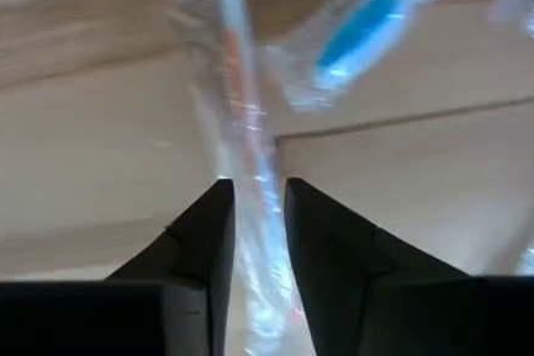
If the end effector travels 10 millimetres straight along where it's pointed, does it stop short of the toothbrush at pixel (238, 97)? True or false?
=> True
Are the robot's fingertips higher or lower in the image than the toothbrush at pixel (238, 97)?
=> Lower
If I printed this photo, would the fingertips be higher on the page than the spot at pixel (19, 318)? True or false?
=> True
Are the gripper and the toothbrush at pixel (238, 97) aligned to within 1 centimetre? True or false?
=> False
